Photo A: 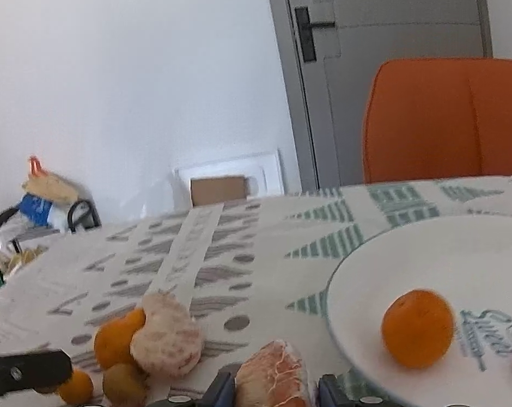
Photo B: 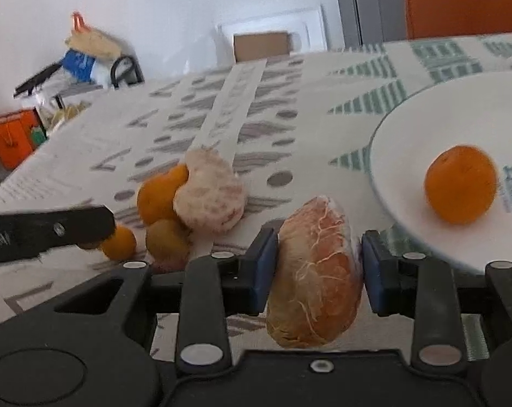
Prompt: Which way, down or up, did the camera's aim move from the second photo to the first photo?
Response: Up.

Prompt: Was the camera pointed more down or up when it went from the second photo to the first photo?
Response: Up.

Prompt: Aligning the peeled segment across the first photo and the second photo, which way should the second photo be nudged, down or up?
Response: Down.

